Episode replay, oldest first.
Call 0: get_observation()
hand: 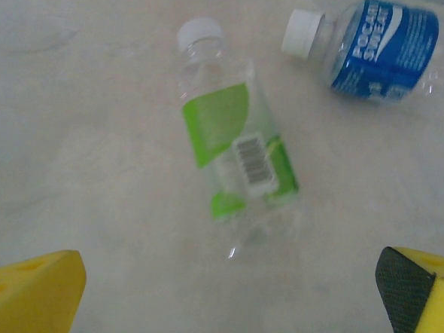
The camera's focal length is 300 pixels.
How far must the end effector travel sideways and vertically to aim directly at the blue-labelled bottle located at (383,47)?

right by 9.4 centimetres, then up by 5.2 centimetres

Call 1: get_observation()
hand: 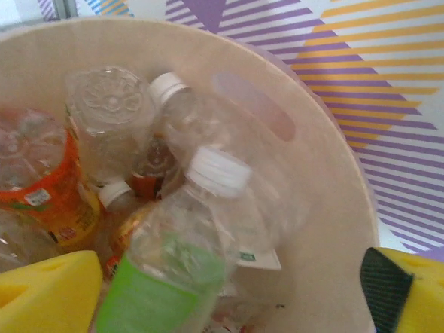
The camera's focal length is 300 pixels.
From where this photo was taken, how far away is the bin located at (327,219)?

20.7 centimetres

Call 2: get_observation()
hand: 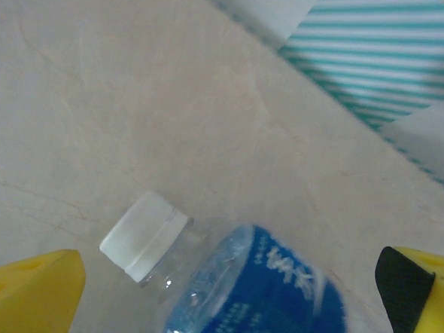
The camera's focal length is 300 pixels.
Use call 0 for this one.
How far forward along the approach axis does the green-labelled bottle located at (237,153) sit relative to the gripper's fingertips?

8.2 centimetres

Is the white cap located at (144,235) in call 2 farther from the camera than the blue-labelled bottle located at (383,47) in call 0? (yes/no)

no

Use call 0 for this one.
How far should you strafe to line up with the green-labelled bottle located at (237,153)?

right by 0.5 centimetres

